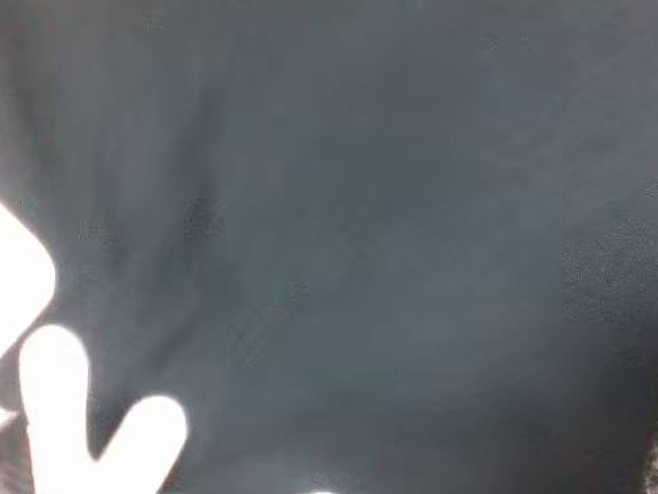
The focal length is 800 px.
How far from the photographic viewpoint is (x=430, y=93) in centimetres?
15.0

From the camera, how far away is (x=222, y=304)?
15.9 cm

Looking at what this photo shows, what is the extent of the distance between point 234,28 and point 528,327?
0.081 m

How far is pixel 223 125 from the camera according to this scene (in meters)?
0.152

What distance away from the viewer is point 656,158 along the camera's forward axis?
0.152 meters

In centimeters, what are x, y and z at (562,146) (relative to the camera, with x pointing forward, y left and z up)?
(15.2, -4.4, 1.9)

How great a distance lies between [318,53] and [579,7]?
0.047 m

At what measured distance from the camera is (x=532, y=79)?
149 mm

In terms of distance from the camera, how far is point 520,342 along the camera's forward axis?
15.9 cm

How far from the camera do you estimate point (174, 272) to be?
0.158 m

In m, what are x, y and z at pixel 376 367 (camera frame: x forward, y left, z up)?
(0.161, -0.010, -0.024)

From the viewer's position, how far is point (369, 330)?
0.160 metres

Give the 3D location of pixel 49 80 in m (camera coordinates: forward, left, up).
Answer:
(0.150, 0.052, 0.031)

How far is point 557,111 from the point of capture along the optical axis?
151 millimetres

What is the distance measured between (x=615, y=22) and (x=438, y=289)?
0.058 m

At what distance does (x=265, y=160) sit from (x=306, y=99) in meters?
0.014

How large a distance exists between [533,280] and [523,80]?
0.038 meters
